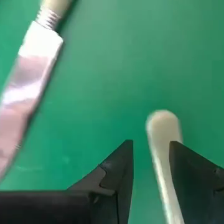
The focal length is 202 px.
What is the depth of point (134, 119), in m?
0.130
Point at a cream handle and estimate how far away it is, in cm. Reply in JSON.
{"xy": [162, 134], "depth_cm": 12.8}
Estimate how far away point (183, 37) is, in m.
0.130
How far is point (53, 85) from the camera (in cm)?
12.7
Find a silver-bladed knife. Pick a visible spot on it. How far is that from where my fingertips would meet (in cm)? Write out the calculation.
Where the fingertips would meet: pixel (152, 149), depth ≈ 11.0 cm
Silver-bladed knife: pixel (14, 112), depth ≈ 12.6 cm
Forward = object depth - fingertip depth = 12.6 - 11.0 = 1.6 cm
Right of the fingertips ≈ -8.6 cm
Down from the fingertips ≈ -2.0 cm
Total distance = √(forward² + right² + down²) = √(1.6² + (-8.6)² + (-2.0)²) = 9.0 cm
